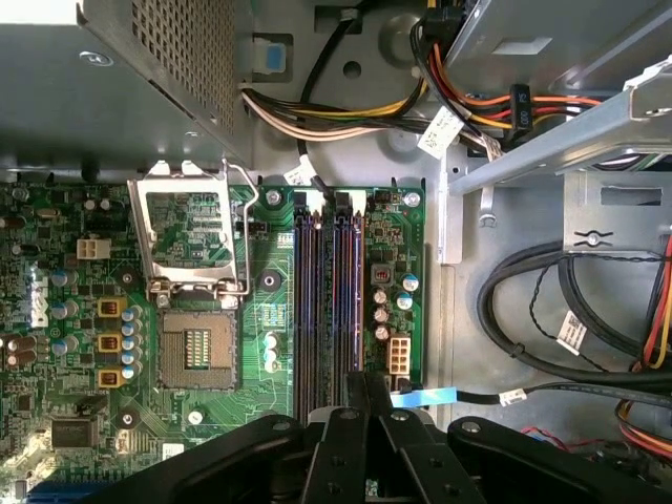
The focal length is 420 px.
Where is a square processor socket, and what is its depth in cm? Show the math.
Location: (196, 345)
Opposite edges: (160, 350), (235, 350)
Size in pixels = 235 - 160 = 75 px
Real size ~ 4.0 cm
Distance = focal length * real size / size in pixels = 420 * 4.0 / 75 = 22.4 cm
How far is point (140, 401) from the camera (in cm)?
21.8
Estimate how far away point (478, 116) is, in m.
0.186
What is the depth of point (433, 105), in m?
0.217
